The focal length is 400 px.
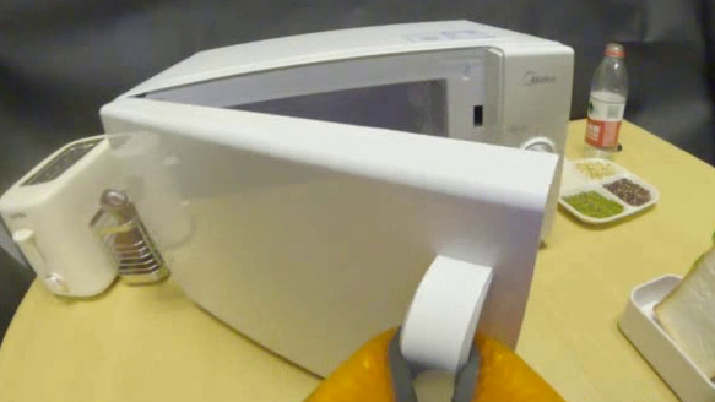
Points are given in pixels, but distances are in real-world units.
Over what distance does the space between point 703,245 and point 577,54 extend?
0.589m

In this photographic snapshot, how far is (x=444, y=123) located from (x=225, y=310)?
0.981 ft

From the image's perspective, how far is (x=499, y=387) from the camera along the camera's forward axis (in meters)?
0.097

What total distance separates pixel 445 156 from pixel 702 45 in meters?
1.111

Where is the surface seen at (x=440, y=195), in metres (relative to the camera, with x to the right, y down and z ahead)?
(0.026, -0.002, 0.120)

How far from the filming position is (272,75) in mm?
317

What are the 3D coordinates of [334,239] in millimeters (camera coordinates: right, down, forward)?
(-10, 18, 164)

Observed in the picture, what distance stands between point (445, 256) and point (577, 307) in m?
0.322

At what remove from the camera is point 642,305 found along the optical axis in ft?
1.027

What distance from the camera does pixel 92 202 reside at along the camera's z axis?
451 mm

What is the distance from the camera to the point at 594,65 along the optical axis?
0.749m

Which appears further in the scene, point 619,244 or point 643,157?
point 643,157

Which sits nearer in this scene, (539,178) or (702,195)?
(539,178)

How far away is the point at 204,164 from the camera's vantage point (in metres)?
0.196

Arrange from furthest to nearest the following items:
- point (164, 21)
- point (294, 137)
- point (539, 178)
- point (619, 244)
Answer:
1. point (164, 21)
2. point (619, 244)
3. point (294, 137)
4. point (539, 178)

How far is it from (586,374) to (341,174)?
32.4cm

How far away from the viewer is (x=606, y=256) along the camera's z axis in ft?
1.350

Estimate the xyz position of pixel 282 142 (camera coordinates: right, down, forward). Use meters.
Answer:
(-0.030, -0.026, 0.154)

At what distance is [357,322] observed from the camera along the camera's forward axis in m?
0.199

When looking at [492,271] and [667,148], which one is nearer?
[492,271]

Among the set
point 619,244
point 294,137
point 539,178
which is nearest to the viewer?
point 539,178

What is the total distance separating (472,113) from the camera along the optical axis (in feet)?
1.203

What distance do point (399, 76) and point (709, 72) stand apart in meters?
0.979
